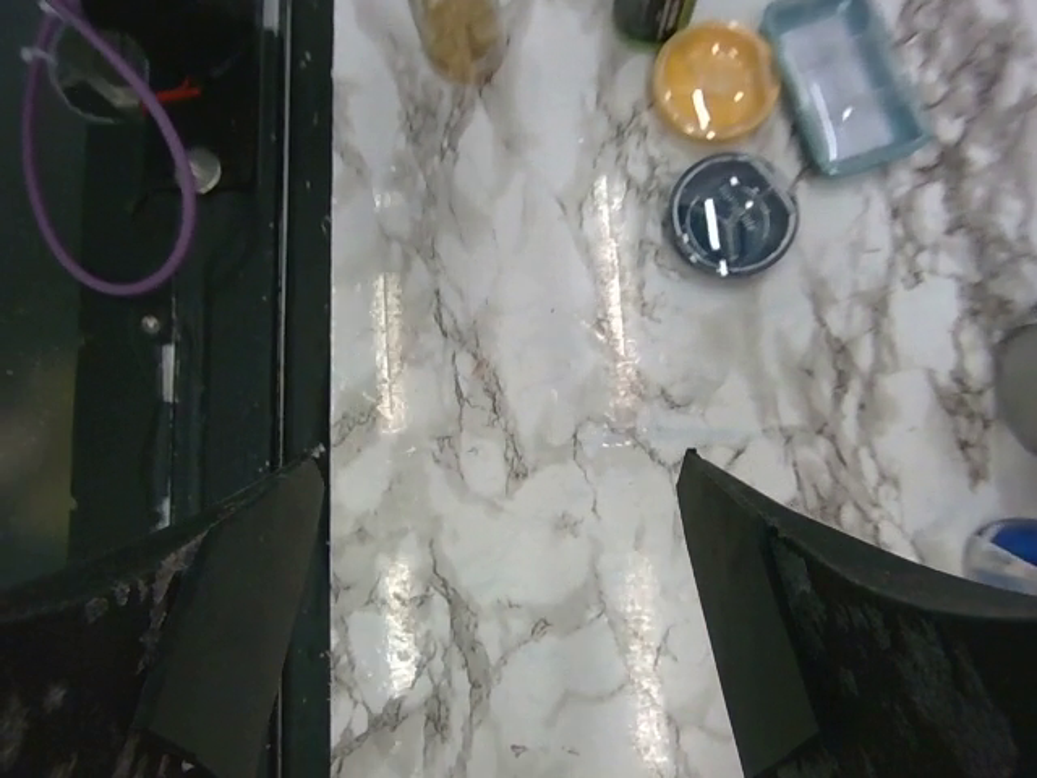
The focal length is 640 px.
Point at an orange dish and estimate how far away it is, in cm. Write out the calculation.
Position in the image: (715, 85)
Opposite edges: (653, 82), (778, 82)
Size in pixels = 778 − 653 = 125 px
Actual size ≈ 7.4 cm
Distance = focal length × actual size ÷ size in pixels = 640 × 7.4 ÷ 125 = 37.9 cm
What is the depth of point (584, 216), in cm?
39.0
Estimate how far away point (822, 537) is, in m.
0.096
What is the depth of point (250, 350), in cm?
39.1
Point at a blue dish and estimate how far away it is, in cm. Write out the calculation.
Position in the image: (851, 98)
Opposite edges: (790, 98), (893, 58)
Size in pixels = √((893 − 790)² + (98 − 58)²) = 110 px
Actual size ≈ 6.5 cm
Distance = focal length × actual size ÷ size in pixels = 640 × 6.5 ÷ 110 = 37.8 cm
